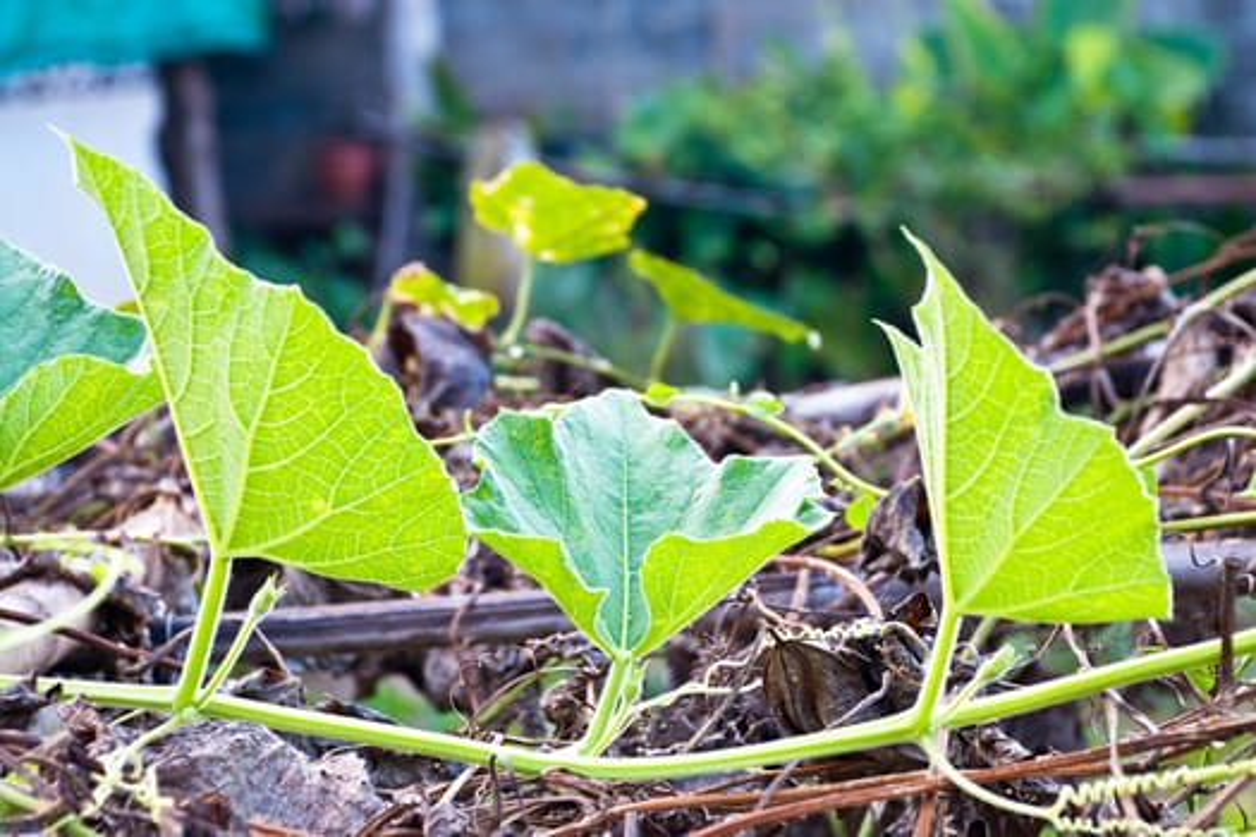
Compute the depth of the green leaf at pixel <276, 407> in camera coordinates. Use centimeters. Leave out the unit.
77.7

